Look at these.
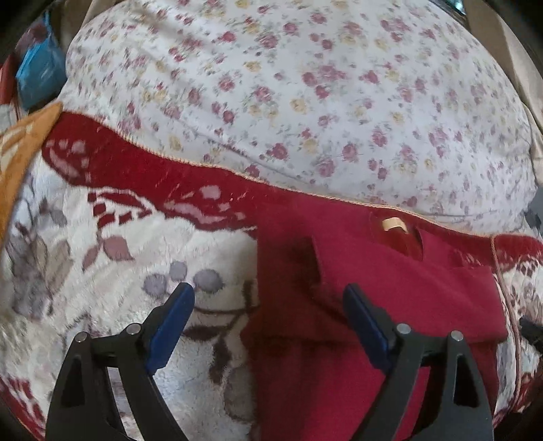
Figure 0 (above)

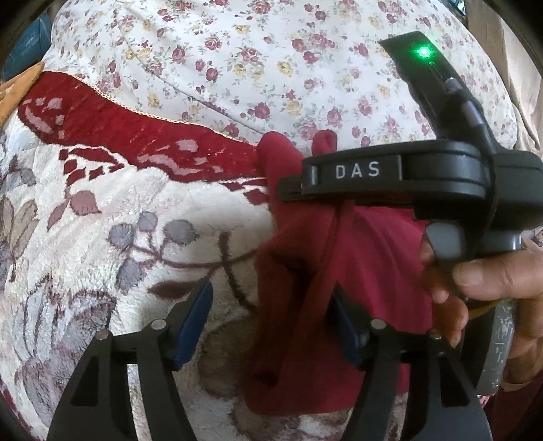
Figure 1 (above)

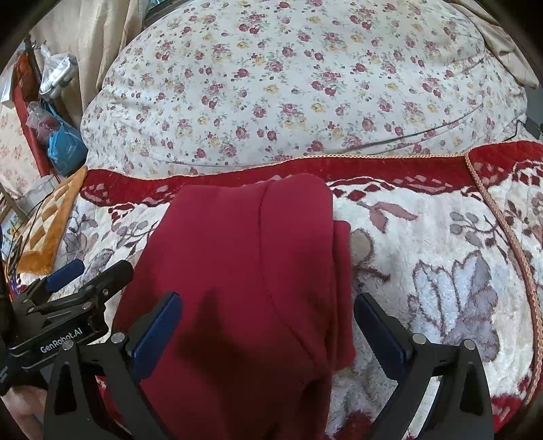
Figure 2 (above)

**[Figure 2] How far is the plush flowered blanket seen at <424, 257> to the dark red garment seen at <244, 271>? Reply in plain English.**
That's roughly 18.5 cm.

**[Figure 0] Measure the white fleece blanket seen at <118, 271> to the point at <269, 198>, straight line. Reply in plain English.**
Straight line: 21.7 cm.

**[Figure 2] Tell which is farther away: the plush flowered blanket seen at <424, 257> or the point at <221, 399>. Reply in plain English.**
The plush flowered blanket seen at <424, 257> is more distant.

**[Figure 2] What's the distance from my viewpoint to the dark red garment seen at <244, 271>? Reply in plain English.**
About 14.3 cm.

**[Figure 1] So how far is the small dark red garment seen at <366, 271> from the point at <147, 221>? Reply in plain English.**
About 17.9 cm, straight-line.

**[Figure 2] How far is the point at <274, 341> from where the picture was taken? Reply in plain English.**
Depth: 10.7 cm.

